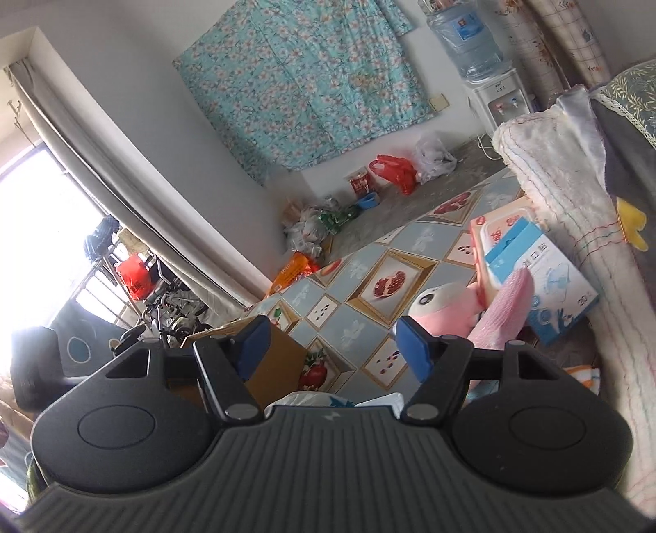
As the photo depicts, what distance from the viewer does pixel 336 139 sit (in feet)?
6.121

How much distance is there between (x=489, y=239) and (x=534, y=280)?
12.1cm

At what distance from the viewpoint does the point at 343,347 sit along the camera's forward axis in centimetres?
51.0

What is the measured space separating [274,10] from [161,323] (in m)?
2.170

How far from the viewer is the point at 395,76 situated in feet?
5.011

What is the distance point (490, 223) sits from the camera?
1.291ft

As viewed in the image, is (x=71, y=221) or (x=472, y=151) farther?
(x=71, y=221)

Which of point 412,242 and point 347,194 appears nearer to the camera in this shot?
point 412,242

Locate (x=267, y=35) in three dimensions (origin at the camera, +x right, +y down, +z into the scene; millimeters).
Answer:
(-368, -1275, 1473)

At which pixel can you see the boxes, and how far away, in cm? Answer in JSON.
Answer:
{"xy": [545, 283], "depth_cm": 25.3}

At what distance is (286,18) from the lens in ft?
4.539

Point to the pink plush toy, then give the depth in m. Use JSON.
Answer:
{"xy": [445, 310], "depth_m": 0.308}

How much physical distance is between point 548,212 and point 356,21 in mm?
1602

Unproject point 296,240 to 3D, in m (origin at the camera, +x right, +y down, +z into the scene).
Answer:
(-0.224, -0.064, 2.037)

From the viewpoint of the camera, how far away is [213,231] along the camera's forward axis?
1740 mm

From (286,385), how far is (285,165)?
1753 millimetres

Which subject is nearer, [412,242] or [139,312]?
[412,242]

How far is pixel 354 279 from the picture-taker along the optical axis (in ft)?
2.077

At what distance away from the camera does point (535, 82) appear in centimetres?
111.2
